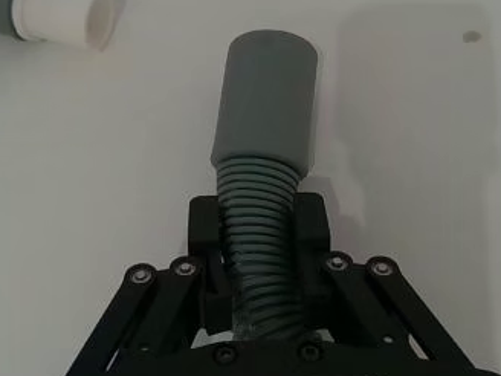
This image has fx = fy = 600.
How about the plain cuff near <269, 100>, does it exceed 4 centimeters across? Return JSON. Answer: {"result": false}
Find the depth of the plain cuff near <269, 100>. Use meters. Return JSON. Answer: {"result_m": 0.171}
